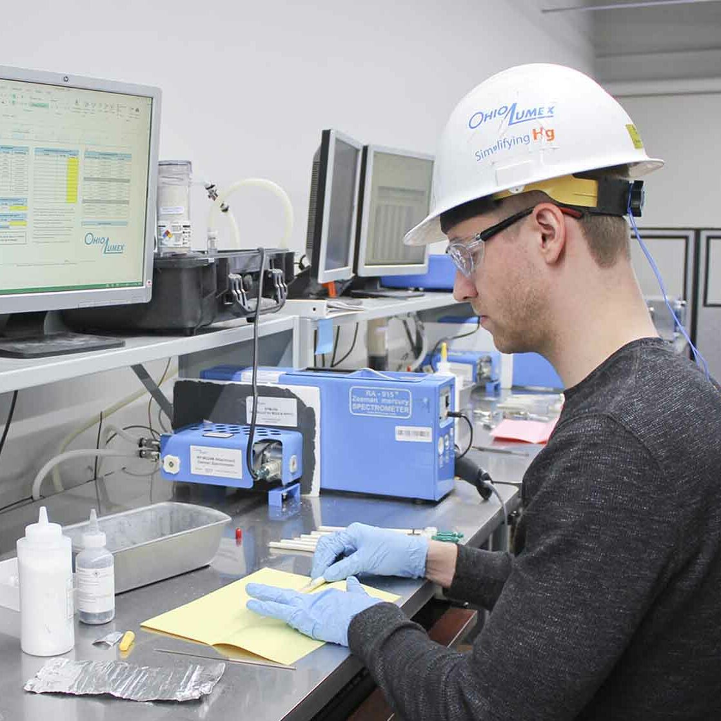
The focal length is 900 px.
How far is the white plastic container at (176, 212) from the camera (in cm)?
176.1
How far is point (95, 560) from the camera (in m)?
1.23
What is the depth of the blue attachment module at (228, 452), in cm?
177.1
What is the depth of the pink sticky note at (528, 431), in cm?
259.8
